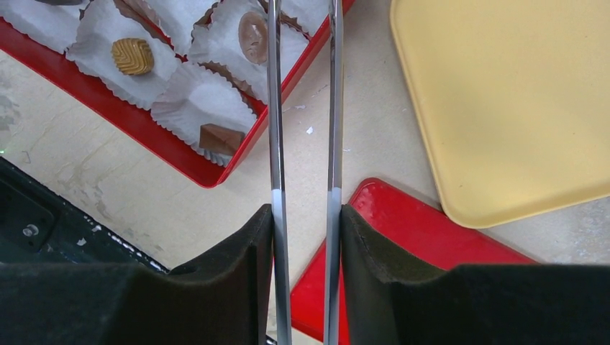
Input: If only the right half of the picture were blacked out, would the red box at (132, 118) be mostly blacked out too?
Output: No
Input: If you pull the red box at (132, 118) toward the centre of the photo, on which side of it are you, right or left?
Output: Right
